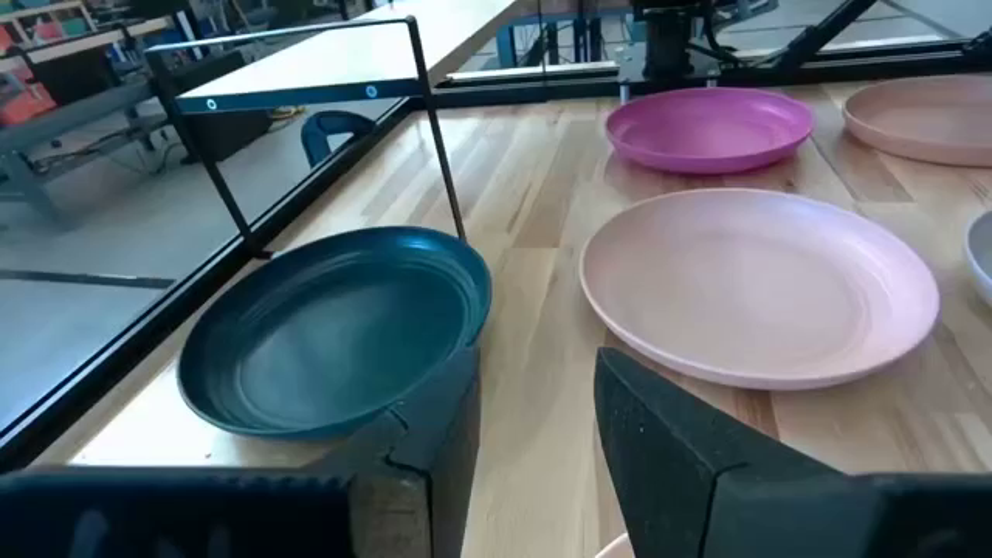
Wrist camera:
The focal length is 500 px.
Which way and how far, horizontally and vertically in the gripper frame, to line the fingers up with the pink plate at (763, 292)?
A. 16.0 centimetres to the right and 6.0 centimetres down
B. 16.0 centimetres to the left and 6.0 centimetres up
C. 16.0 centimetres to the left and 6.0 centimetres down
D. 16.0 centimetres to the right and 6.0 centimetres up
A. 16.0 centimetres to the right and 6.0 centimetres down
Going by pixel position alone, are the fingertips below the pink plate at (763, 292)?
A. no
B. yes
B. yes
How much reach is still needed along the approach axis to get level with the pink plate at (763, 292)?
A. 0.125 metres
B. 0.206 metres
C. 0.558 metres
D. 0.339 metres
B. 0.206 metres
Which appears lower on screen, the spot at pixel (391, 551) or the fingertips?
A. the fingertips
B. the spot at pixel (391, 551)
B. the spot at pixel (391, 551)
